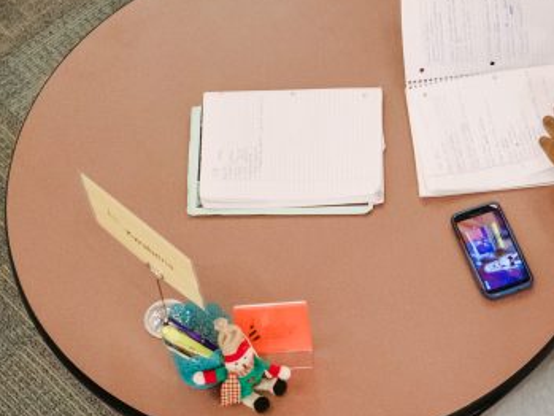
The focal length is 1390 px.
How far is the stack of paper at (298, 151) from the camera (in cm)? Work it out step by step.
Edge pixels: (191, 153), (384, 150)
Actual size ≈ 26.7 cm
Size in pixels = √((384 − 191)² + (153 − 150)²) = 193 px
Depth = focal length × actual size ÷ size in pixels = 1390 × 26.7 ÷ 193 = 192.3 cm
